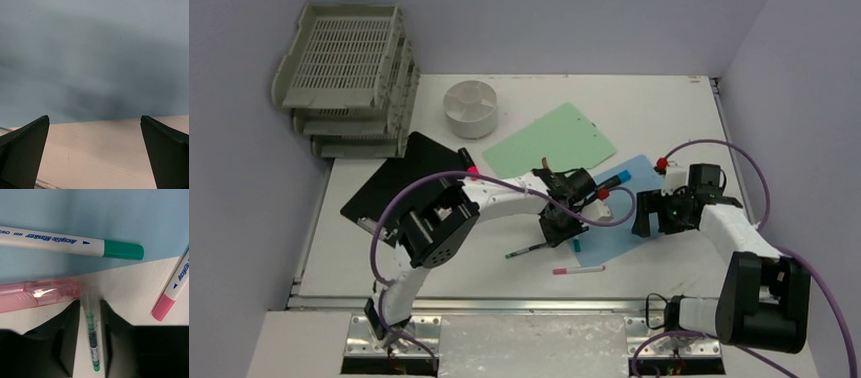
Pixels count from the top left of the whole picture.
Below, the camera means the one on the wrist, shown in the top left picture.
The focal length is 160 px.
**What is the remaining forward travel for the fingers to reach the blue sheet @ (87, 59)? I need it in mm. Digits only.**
56

